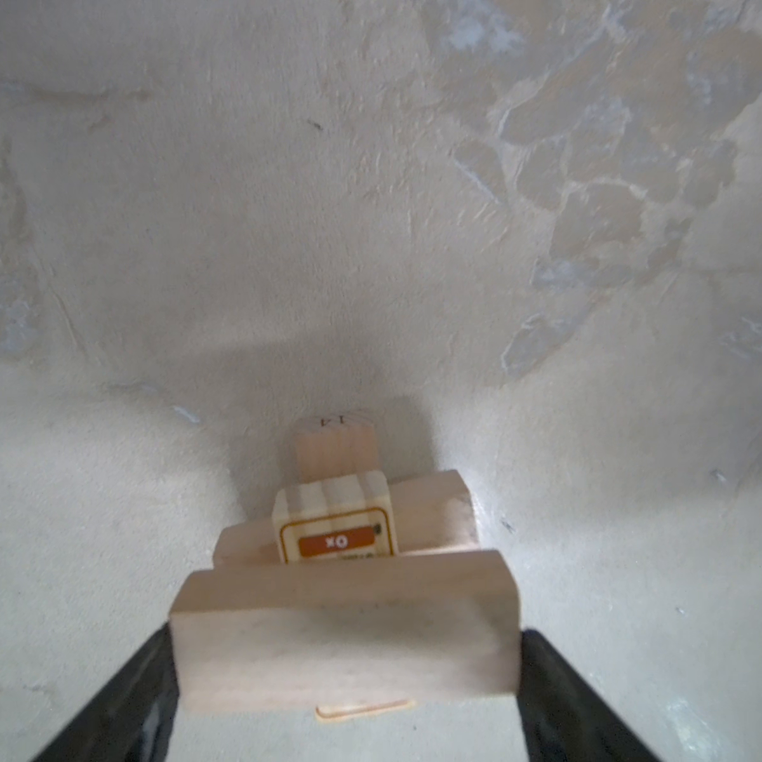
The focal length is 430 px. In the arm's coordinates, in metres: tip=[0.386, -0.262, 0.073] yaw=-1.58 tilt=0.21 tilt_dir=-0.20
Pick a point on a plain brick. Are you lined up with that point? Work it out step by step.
Plain brick: pixel (342, 646)
Going straight down, the gripper lands at: (345, 614)
Offset right in the picture ≈ -0.001 m
Offset up in the picture ≈ -0.002 m
Picture right, in the arm's axes = (cos(yaw), sin(yaw)) = (cos(-1.58), sin(-1.58)) = (-0.009, -1.000)
Picture up, in the arm's axes = (-sin(yaw), cos(yaw)) = (1.000, -0.009)
Move = offset right × picture right + offset up × picture up = -0.001 × (-0.009, -1.000) + (-0.002) × (1.000, -0.009) = (-0.002, 0.001) m
Target = tip + move = (0.386, -0.262) + (-0.002, 0.001) = (0.384, -0.261) m
Distance to move = √((-0.002)² + 0.001²) = 0.002 m
Lined up (within 0.02 m)? 0.002 < 0.02, so yes
